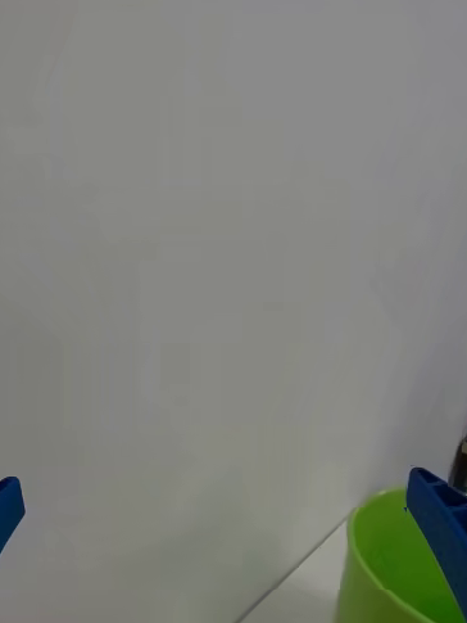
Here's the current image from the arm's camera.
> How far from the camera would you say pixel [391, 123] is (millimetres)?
496 mm
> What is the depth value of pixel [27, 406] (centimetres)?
25.1 cm
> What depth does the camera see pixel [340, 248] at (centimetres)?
47.0 cm
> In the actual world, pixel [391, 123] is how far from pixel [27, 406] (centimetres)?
42.0 cm
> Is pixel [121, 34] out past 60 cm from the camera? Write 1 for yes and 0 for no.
0
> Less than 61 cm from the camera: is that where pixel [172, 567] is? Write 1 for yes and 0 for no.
1
